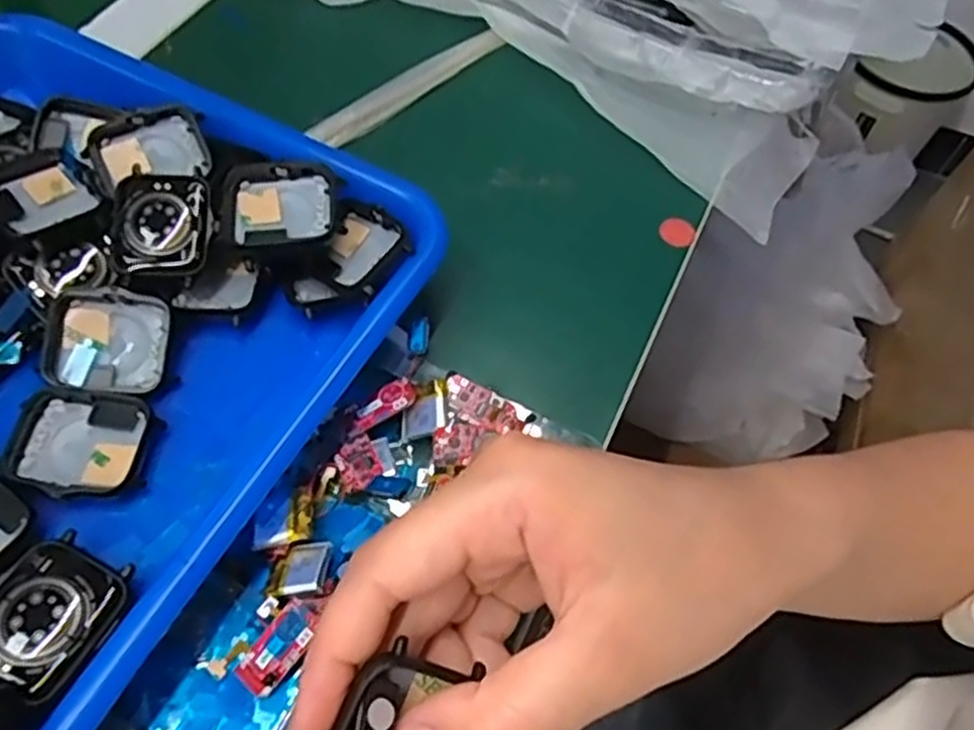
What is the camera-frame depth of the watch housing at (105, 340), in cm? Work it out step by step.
Opposite edges: (43, 340), (168, 340)
Actual span across the line of sight: about 4.5 cm
Span in the image = 168 - 43 = 125 px
Focal length: about 770 px
Depth = focal length * actual span / span in the image = 770 * 4.5 / 125 = 27.7 cm
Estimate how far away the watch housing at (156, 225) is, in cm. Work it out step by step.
Opposite edges: (111, 225), (213, 225)
Actual span across the line of sight: about 3.8 cm
Span in the image = 213 - 111 = 102 px
Depth = focal length * actual span / span in the image = 770 * 3.8 / 102 = 28.7 cm
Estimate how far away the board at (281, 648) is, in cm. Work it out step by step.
Opposite edges: (311, 608), (249, 691)
Actual span across the line of sight: about 3.2 cm
Span in the image = sqrt((311 - 249)^2 + (691 - 608)^2) = 104 px
Depth = focal length * actual span / span in the image = 770 * 3.2 / 104 = 23.7 cm
